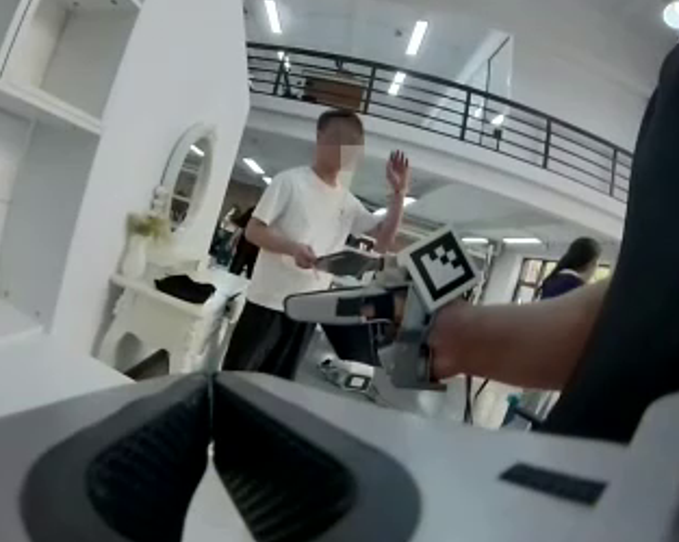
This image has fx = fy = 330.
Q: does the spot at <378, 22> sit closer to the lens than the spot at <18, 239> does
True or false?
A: False.
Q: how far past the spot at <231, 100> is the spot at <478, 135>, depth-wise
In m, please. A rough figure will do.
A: 2.9 meters behind.
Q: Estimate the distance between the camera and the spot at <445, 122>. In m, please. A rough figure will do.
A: Roughly 4.6 meters from the viewpoint.
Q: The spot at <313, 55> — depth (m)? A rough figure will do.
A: 4.3 meters, roughly.
